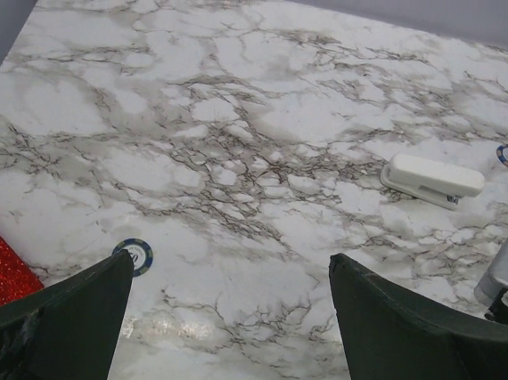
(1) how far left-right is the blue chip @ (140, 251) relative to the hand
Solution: left 9.8 cm
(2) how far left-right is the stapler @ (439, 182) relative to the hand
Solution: right 22.7 cm
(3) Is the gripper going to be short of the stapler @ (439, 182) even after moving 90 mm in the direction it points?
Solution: yes
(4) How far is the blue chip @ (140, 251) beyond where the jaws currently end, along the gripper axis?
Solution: ~11.7 cm
